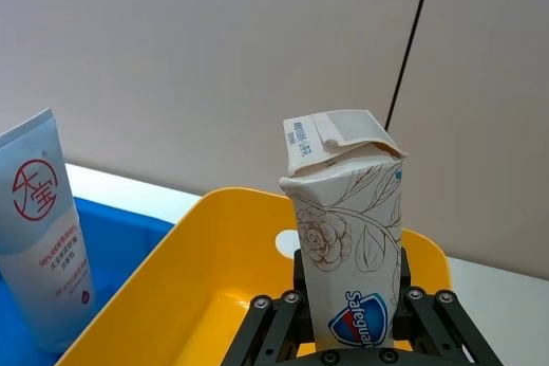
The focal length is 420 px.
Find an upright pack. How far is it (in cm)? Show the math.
Position in the image: (345, 229)
Edges: (298, 228), (400, 231)
Span in pixels = √((400 − 298)² + (231 − 228)²) = 102 px
Physical span ≈ 3.3 cm
Depth = focal length × physical span / span in pixels = 420 × 3.3 / 102 = 13.6 cm
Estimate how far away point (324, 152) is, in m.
0.127
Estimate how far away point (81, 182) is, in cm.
51.4
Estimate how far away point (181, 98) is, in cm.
48.5
